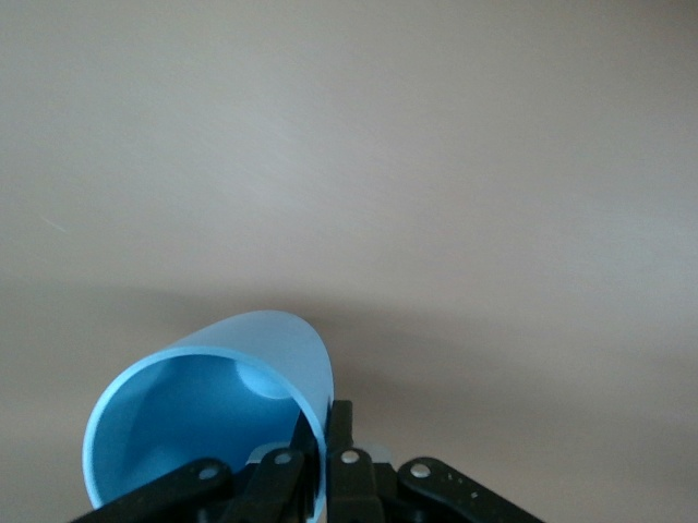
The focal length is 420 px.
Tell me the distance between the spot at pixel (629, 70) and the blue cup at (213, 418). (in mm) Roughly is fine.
360 mm.
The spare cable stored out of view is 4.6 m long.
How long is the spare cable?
The spare cable is 4.6 m long.
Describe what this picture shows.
A black gripper holds a light blue cup by its side in front of a plain, pale surface.
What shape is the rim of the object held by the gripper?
Round
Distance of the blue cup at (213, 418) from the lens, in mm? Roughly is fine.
196 mm.
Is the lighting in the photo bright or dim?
The lighting is fairly dim, with soft shadows on the pale surface.
